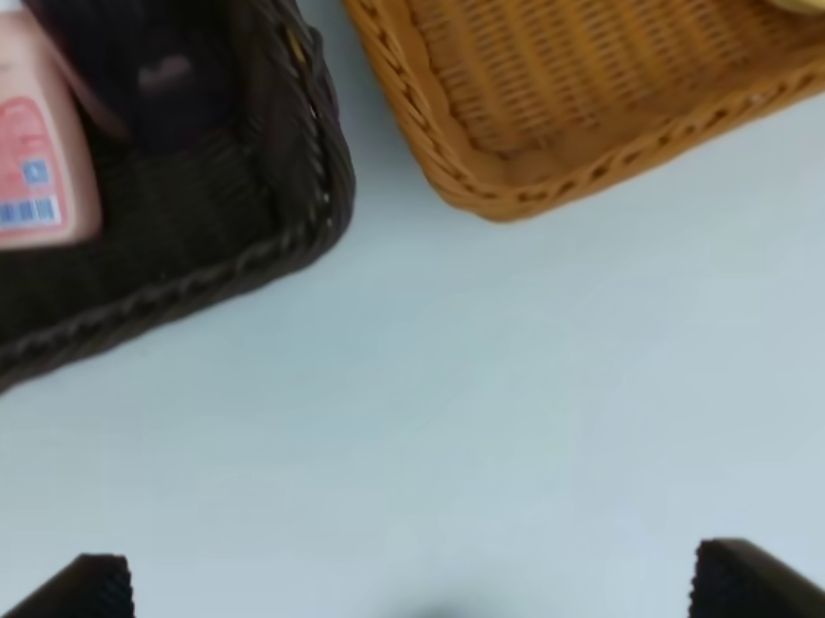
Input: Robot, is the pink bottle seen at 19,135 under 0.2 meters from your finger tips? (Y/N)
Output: N
